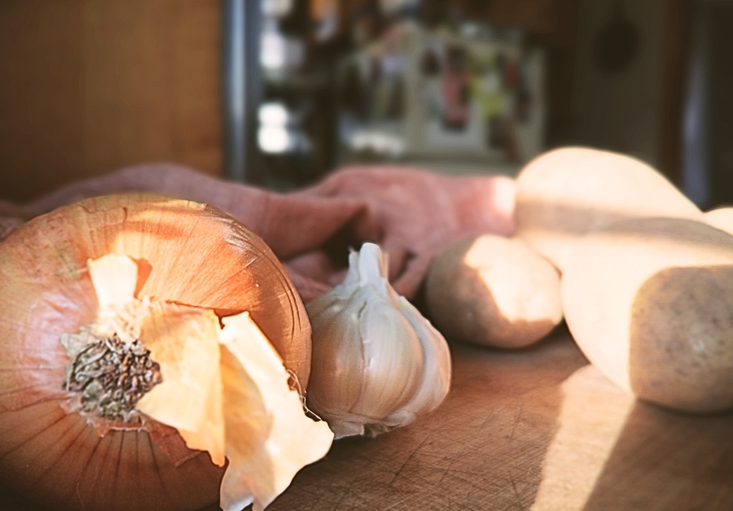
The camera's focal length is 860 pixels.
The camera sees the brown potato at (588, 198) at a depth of 36.5 cm.
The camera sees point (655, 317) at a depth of 28.7 cm.
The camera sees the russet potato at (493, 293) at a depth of 34.5 cm.
